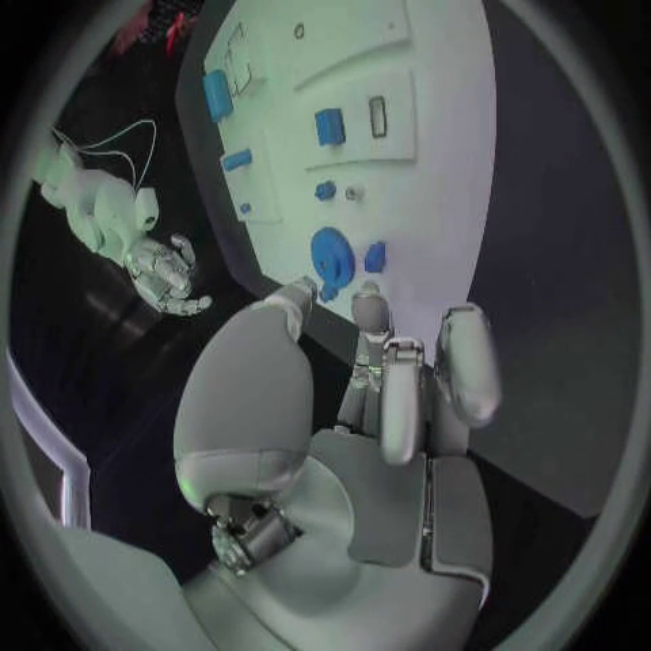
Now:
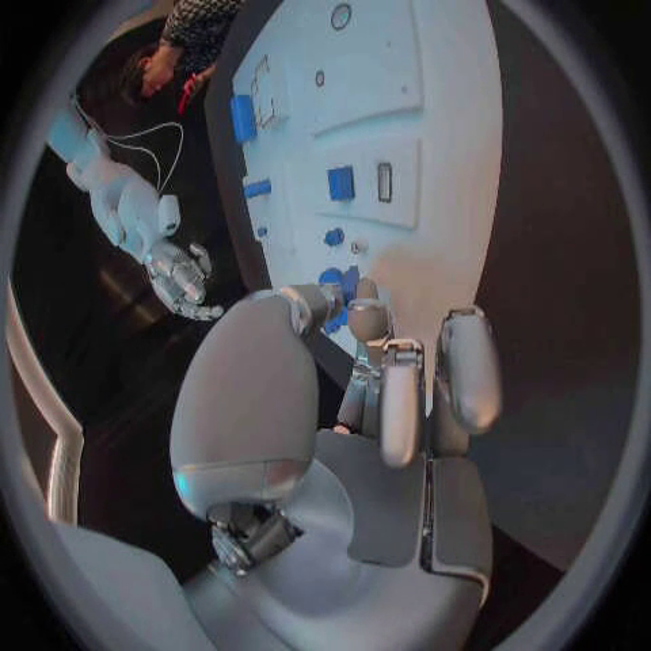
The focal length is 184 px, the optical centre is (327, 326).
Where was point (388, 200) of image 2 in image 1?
[383, 134]
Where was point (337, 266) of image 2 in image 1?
[330, 224]
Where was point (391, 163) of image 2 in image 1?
[383, 96]
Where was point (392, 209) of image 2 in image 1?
[388, 144]
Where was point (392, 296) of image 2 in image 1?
[394, 241]
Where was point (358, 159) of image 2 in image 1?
[347, 100]
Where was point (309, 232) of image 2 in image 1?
[297, 193]
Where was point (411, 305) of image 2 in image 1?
[416, 248]
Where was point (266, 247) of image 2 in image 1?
[250, 225]
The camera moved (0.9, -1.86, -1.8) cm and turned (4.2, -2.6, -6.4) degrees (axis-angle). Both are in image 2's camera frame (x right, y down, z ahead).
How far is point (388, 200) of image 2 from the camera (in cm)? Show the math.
Same point in image 1: (383, 134)
Lens distortion: too large to triangulate
Depth ≈ 12.2 cm
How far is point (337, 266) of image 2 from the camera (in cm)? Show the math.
Same point in image 1: (330, 224)
Lens distortion: too large to triangulate
Depth ≈ 21.2 cm
